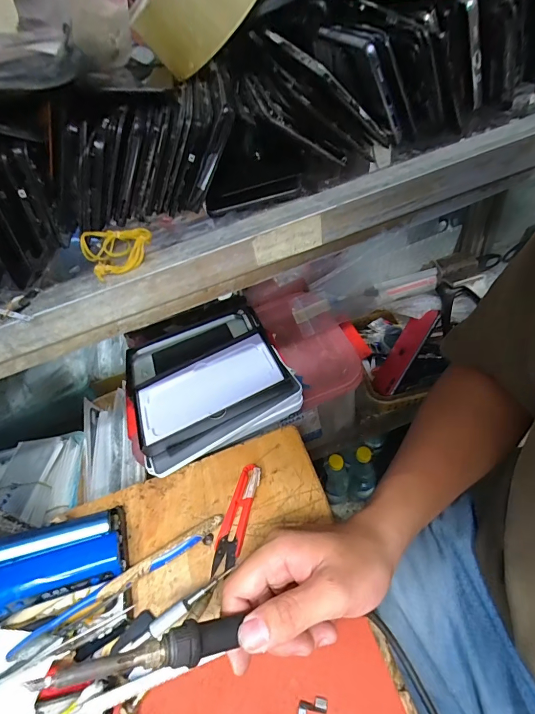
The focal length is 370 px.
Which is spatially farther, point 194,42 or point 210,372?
point 210,372

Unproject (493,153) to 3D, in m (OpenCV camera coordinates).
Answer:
(0.152, -0.137, 0.249)

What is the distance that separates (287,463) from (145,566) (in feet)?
0.517

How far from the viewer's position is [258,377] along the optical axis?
1.403 feet

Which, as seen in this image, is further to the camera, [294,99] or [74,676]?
[294,99]

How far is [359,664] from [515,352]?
256mm

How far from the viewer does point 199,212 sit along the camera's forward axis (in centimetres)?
27.6

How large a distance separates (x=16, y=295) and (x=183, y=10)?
23.1 cm

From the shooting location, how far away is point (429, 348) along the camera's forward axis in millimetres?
552

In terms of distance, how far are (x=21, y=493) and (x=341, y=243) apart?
52.6 centimetres

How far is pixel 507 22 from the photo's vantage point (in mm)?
243

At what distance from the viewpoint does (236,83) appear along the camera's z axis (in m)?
0.305

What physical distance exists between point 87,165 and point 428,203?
9.26 inches

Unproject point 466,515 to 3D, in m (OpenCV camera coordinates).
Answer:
(0.231, 0.183, 0.428)

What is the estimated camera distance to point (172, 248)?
257mm

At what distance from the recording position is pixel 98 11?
0.811 ft

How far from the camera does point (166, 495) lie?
384 millimetres

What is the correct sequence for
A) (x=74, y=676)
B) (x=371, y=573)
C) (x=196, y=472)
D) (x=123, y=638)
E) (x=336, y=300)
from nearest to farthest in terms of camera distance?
(x=74, y=676), (x=371, y=573), (x=123, y=638), (x=196, y=472), (x=336, y=300)

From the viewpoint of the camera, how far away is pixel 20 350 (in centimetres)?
25.3

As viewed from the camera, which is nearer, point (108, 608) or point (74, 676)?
point (74, 676)

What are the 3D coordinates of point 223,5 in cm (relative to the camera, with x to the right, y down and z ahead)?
(-3.2, -25.1, 26.4)

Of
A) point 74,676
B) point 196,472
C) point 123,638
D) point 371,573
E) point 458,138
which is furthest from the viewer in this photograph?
point 196,472

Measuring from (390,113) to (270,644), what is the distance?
1.145 feet
